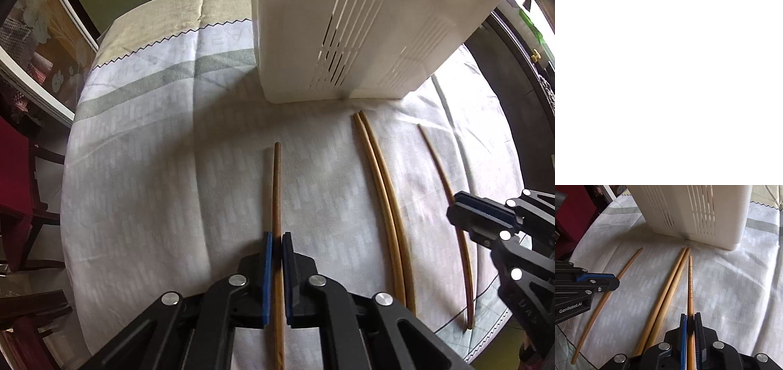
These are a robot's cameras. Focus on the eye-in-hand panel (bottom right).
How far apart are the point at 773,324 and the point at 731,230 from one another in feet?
0.368

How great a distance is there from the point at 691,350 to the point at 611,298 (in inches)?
5.37

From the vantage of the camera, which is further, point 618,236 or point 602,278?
point 618,236

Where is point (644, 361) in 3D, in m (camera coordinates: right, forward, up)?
(-0.013, 0.061, -0.041)

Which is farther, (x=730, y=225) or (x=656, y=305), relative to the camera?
(x=656, y=305)

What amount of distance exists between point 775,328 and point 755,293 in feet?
0.158

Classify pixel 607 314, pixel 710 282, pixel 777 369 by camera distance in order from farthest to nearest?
pixel 607 314
pixel 710 282
pixel 777 369

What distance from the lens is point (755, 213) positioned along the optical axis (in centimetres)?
18.4

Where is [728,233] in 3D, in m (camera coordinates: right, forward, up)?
(0.064, 0.139, 0.049)

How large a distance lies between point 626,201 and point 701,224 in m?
0.249

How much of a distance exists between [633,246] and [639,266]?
0.146 feet

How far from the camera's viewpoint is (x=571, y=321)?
20.2 centimetres

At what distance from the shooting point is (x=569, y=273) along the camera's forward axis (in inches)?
5.96

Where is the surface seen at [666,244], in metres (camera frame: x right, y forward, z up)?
(-0.004, 0.202, 0.048)

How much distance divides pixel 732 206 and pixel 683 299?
0.112 m

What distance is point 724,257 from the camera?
16.6 cm

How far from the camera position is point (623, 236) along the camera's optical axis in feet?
0.790

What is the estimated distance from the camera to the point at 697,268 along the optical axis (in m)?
0.171

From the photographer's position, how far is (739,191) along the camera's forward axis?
0.285 ft

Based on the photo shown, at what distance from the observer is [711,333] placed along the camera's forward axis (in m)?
0.086

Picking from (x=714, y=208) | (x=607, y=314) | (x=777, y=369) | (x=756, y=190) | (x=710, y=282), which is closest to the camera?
(x=777, y=369)

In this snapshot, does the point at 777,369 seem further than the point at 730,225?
No

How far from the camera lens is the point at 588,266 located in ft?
0.792
